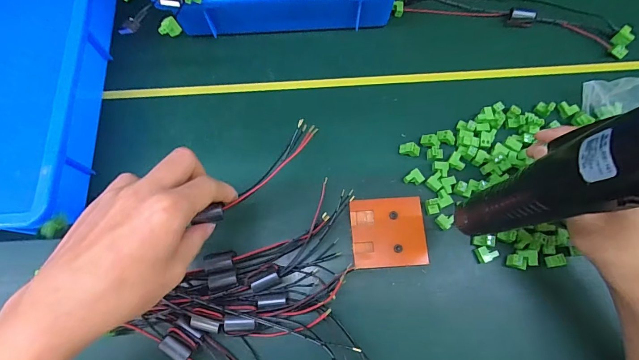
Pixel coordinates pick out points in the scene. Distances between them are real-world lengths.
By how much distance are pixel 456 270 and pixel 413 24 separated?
32.0 centimetres

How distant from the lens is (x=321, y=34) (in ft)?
1.594

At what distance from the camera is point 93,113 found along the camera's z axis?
41.0cm

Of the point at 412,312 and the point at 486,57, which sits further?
the point at 486,57

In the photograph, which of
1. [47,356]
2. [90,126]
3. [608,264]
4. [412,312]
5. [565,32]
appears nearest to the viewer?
[47,356]

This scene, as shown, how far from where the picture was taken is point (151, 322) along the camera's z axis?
1.141ft

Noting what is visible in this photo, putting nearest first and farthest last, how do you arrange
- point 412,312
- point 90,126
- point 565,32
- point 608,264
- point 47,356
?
point 47,356 < point 608,264 < point 412,312 < point 90,126 < point 565,32

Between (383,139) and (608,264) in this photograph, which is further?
(383,139)

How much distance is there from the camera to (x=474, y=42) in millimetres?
484

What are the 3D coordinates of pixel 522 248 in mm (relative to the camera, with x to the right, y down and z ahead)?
(212, 71, 373)

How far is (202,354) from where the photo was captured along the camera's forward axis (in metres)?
0.343

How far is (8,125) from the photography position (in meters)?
0.451

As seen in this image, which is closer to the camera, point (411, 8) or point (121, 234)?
point (121, 234)

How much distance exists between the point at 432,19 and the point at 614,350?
42.0 centimetres

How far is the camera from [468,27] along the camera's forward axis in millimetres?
481

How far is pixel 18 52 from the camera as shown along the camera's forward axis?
478 mm

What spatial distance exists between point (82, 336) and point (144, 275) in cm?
4.4

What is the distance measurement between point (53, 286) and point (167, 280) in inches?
2.54

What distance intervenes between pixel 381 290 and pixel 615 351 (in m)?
0.220

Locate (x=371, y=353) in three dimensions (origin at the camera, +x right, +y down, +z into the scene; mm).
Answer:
(52, 173, 355)

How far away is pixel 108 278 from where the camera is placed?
214mm

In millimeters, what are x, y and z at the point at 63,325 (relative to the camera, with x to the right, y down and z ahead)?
(-142, 80, 198)

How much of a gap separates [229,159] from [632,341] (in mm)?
419
